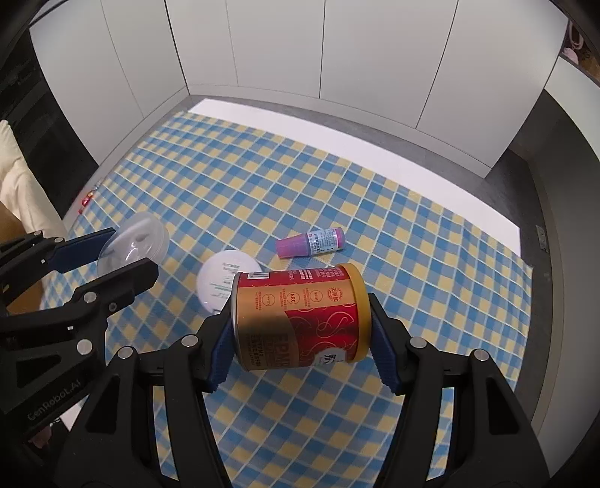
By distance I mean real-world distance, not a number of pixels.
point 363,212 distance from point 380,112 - 0.914 m
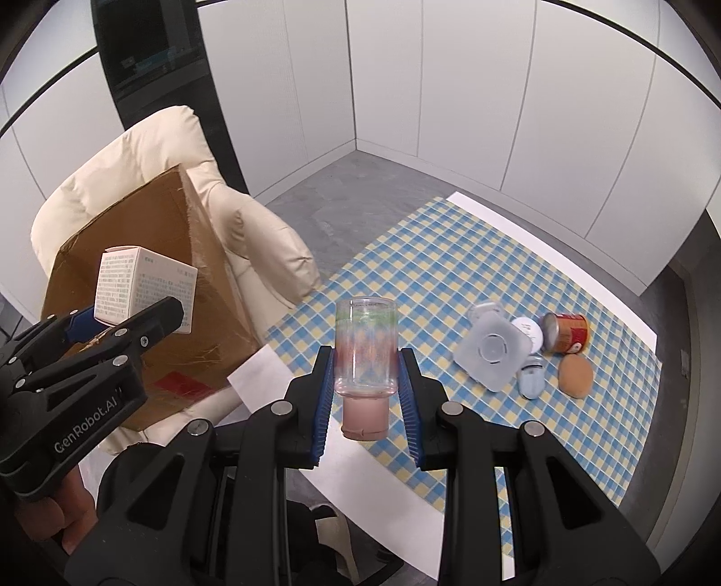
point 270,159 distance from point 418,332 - 1.131 m
